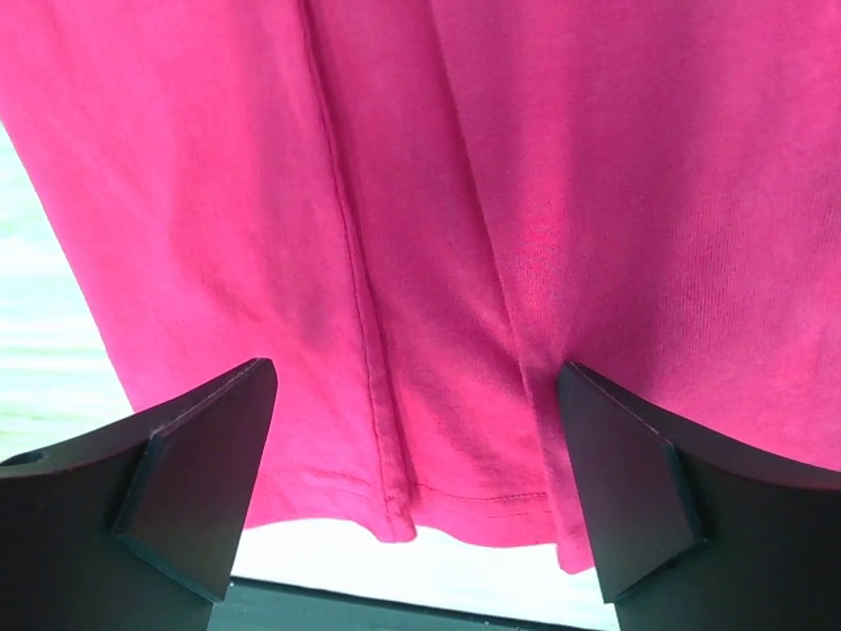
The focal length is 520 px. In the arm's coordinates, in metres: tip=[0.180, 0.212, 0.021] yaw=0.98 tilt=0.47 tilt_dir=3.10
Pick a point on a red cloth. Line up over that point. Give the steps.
Red cloth: pixel (422, 204)
Where the gripper would land: (418, 366)
Gap right in the picture ≈ 0.000 m
Gap up in the picture ≈ 0.048 m
Picture right, in the arm's axes = (cos(yaw), sin(yaw)) = (cos(0.98), sin(0.98)) = (0.557, 0.830)
Picture up, in the arm's axes = (-sin(yaw), cos(yaw)) = (-0.830, 0.557)
Move = gap right * picture right + gap up * picture up = 0.000 * (0.557, 0.830) + 0.048 * (-0.830, 0.557) = (-0.040, 0.027) m
Goal = tip + move = (0.180, 0.212) + (-0.040, 0.027) = (0.140, 0.239) m
Length of the move = sqrt((-0.040)^2 + 0.027^2) = 0.048 m
Lined up before the move (within 0.02 m)? 0.048 >= 0.02, so no
